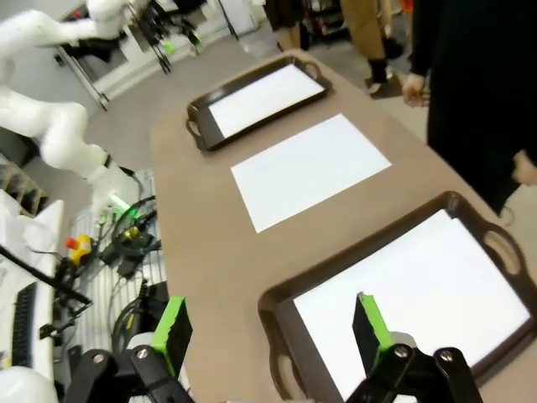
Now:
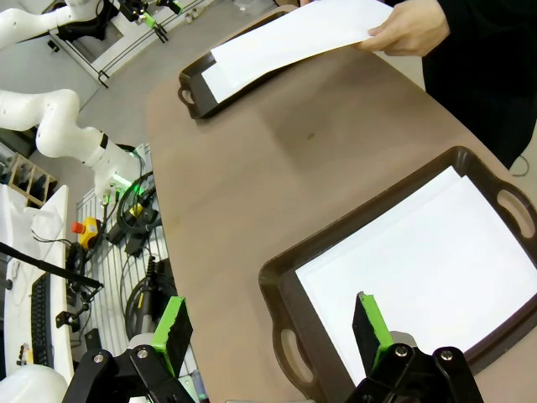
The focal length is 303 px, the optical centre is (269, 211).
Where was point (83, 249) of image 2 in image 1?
[74, 265]
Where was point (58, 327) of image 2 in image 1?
[40, 338]
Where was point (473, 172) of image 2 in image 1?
[463, 215]
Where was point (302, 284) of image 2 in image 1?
[299, 312]
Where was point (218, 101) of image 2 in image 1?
[225, 135]
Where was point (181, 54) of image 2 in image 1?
[183, 88]
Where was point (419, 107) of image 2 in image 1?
[415, 155]
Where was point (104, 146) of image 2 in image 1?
[107, 166]
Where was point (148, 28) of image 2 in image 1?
[152, 57]
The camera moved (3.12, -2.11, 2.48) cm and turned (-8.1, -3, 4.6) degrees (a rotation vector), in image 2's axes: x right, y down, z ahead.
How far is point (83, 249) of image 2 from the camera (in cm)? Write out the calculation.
In image 1: (74, 265)
Lens distortion: too large to triangulate
Estimated depth: about 89.0 cm
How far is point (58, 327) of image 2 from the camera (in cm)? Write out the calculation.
In image 1: (40, 338)
Lens distortion: too large to triangulate
Estimated depth: about 73.0 cm
